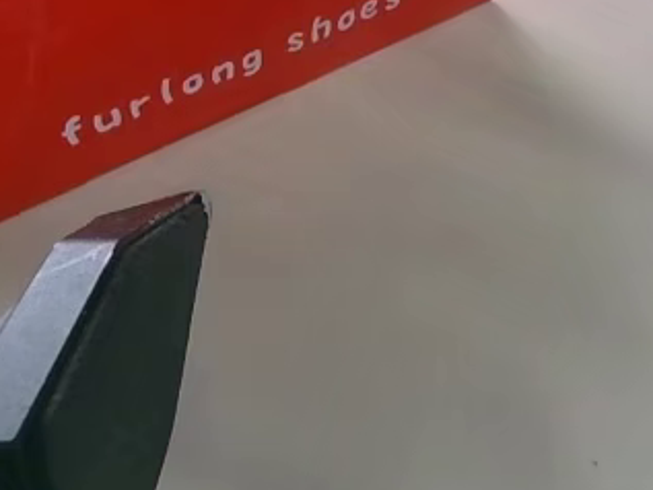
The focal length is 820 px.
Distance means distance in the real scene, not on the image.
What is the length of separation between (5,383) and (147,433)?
0.064 ft

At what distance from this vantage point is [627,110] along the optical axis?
21.4 cm

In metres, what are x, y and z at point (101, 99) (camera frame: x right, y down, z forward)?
(-0.050, -0.033, 0.186)

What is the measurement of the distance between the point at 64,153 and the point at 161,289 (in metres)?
0.116

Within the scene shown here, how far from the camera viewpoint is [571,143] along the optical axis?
20.6 cm

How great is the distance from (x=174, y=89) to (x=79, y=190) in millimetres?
33

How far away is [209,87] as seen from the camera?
20.3 cm

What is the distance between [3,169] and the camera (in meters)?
0.185

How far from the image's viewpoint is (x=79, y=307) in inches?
2.85

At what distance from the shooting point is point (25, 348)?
0.070 m

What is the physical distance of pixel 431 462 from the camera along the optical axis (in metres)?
0.154

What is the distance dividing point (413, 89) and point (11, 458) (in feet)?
0.567

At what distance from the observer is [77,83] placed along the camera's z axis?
17.9cm

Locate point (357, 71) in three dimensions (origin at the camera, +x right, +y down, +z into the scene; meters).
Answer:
(0.009, -0.049, 0.226)

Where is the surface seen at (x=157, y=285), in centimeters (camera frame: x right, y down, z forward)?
(-1.7, 0.4, 8.6)

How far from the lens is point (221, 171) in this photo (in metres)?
0.201
